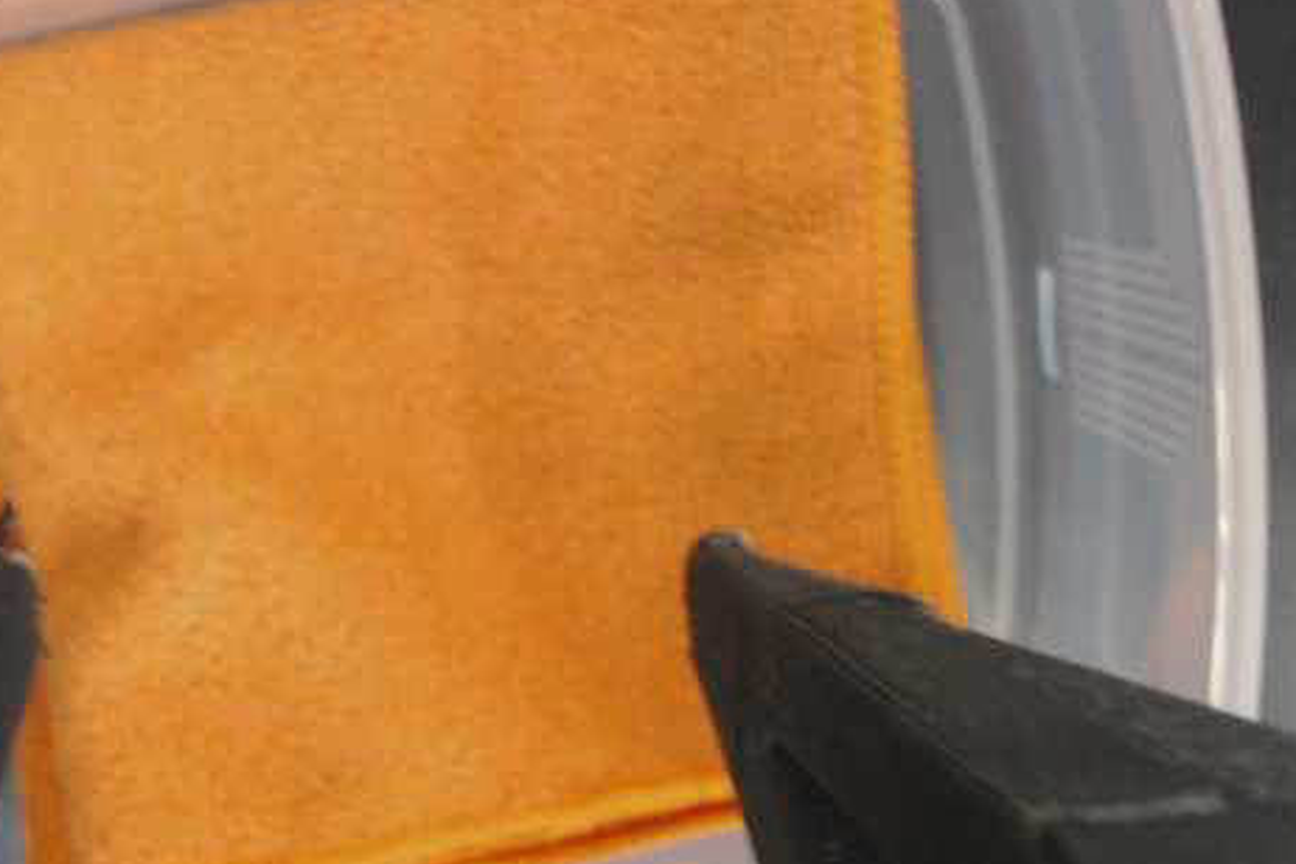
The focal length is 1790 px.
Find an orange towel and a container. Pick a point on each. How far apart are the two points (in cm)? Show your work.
Orange towel: at (388, 307), depth ≈ 26.8 cm
Container: at (1081, 180), depth ≈ 25.3 cm
Gap in the image plane ≈ 10.0 cm
Depth gap = 26.8 − 25.3 = 1.5 cm
Straight-line distance = √(gap in the image plane² + depth gap²) = √(10.0² + 1.5²) = 10.1 cm
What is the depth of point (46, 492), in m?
0.272
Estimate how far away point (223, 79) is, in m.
0.268
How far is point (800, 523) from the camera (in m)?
0.272
